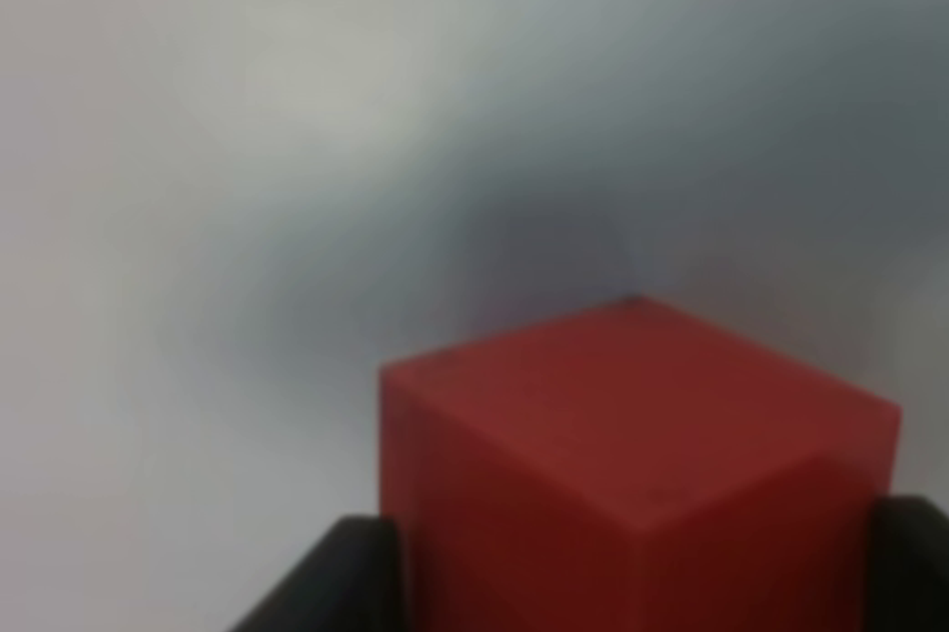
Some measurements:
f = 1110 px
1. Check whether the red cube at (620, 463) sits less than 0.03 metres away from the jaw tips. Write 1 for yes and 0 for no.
1
